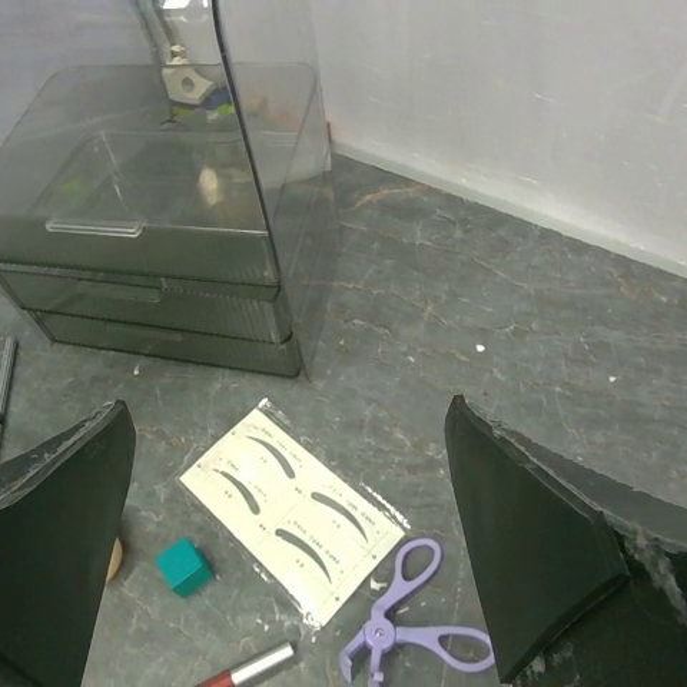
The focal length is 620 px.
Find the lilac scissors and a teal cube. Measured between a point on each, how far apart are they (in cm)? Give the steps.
Lilac scissors: at (379, 636), depth ≈ 36.4 cm
Teal cube: at (182, 564), depth ≈ 40.1 cm
Offset in the image plane ≈ 12.7 cm
Depth offset = 40.1 - 36.4 = 3.7 cm
Distance = √(offset in the image plane² + depth offset²) = √(12.7² + 3.7²) = 13.2 cm
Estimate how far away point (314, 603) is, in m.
0.399
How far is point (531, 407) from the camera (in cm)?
45.6
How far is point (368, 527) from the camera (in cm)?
42.2
